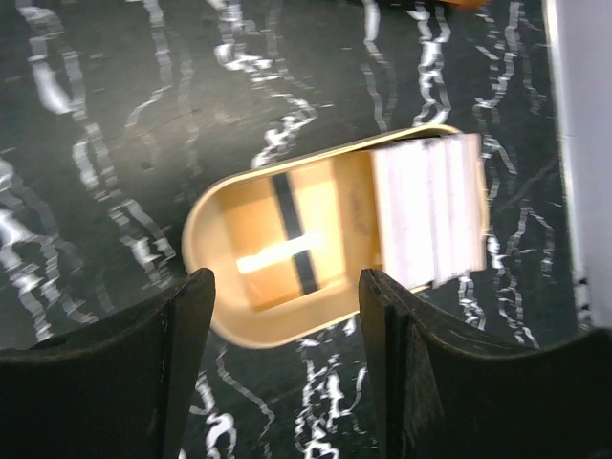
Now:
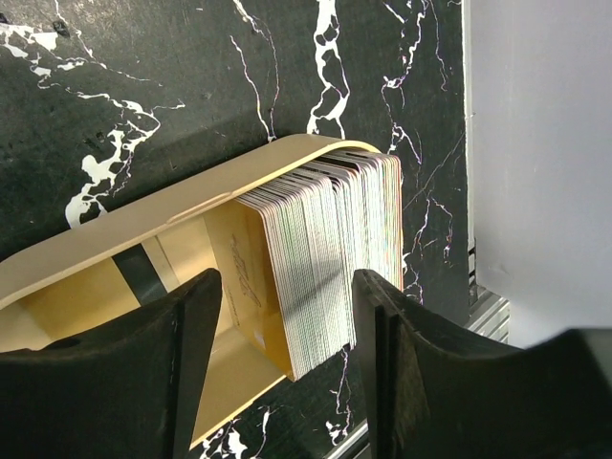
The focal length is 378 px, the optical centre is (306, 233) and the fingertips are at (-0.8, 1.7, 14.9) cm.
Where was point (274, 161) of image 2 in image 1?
[386, 135]
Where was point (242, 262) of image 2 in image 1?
[358, 203]
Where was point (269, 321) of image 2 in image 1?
[372, 260]
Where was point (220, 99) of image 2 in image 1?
[353, 104]
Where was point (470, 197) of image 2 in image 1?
[573, 218]
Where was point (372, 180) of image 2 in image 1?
[455, 147]
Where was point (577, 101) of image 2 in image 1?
out of view
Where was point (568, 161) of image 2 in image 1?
out of view
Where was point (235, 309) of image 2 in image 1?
[348, 253]
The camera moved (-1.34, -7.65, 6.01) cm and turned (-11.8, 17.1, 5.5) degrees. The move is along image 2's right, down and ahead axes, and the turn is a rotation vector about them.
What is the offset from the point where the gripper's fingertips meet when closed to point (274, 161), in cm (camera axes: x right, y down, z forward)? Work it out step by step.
Same point in image 1: (386, 135)
Lens distortion: small
Corrected for the turn = (386, 135) rotated by (11.8, -17.1, -5.5) degrees = (259, 45)
Shift in y = 45 - 161 = -116 px
Pixels from centre = 45 - 233 = -188 px
Depth = (focal length × move down - pixels from centre × move ahead) / shift = (378 × (-7.65) - (-188) × 6.01) / (-116) = (-2891.7 - (-1129.88)) / (-116) = -1761.82 / (-116) = 15.2 cm
Right of the camera = (x - centre x) × depth / focal length = (274 - 306) × 15.2 / 378 = -1.3 cm
Down from the camera = (y - centre y) × depth / focal length = (161 - 233) × 15.2 / 378 = -2.9 cm
Offset = (right, down, depth) - fingertips = (-1.3, -2.9, 15.2) - (-0.8, 1.7, 14.9) = (-0.5, -4.6, 0.3) cm
Between the fingers? no
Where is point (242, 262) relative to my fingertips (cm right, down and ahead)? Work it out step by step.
Same point in image 1: (358, 203)
Lens distortion: small
Corrected for the turn = (358, 203) rotated by (11.8, -17.1, -5.5) degrees = (237, 122)
Shift in y = 122 - 262 = -140 px
Pixels from centre = 122 - 233 = -111 px
Depth = (focal length × move down - pixels from centre × move ahead) / shift = (378 × (-7.65) - (-111) × 6.01) / (-140) = (-2891.7 - (-667.11)) / (-140) = -2224.59 / (-140) = 15.9 cm
Right of the camera = (x - centre x) × depth / focal length = (242 - 306) × 15.9 / 378 = -2.7 cm
Down from the camera = (y - centre y) × depth / focal length = (262 - 233) × 15.9 / 378 = 1.2 cm
Offset = (right, down, depth) - fingertips = (-2.7, 1.2, 15.9) - (-0.8, 1.7, 14.9) = (-1.9, -0.5, 1.0) cm
Between the fingers? maybe
